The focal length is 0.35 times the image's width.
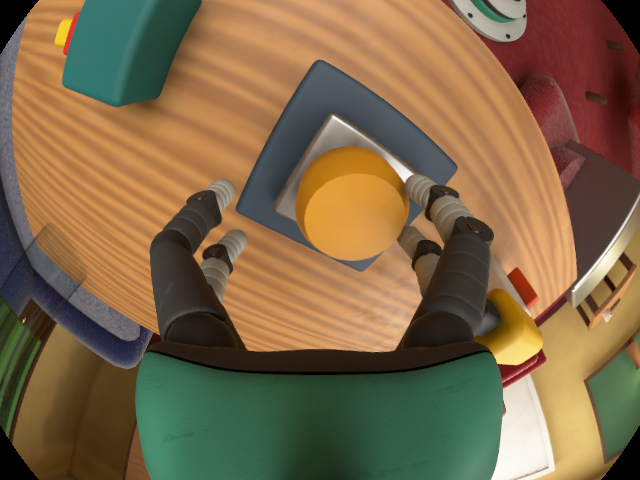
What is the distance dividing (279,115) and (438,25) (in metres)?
0.146

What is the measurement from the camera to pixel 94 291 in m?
0.307

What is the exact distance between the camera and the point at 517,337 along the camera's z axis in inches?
3.89

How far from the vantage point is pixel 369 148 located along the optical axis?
0.464 feet

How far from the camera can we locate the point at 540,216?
0.187m

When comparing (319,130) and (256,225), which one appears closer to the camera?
(319,130)

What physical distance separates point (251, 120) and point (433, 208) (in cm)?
14.0

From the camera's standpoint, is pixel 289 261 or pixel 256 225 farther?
pixel 289 261

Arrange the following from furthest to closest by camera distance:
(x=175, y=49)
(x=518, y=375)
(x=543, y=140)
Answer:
(x=518, y=375) > (x=543, y=140) > (x=175, y=49)

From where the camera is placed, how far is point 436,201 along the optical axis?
95mm

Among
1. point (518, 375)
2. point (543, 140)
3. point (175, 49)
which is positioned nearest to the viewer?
point (175, 49)

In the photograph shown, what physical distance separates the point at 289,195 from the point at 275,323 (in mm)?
215

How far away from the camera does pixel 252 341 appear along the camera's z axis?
0.347 m

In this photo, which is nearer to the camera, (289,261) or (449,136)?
(449,136)

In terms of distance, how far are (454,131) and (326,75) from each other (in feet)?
0.365

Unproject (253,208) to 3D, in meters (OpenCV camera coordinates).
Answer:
(-0.059, -0.028, 0.190)

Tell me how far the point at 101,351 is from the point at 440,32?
1350mm

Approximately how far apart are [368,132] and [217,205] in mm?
117

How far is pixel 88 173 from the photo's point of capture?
157 mm

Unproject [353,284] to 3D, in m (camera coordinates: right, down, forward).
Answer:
(0.039, 0.051, 0.252)

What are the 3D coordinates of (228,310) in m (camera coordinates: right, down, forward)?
(-0.132, 0.101, 0.291)

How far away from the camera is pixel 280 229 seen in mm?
203

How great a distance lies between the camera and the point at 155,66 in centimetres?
9.5
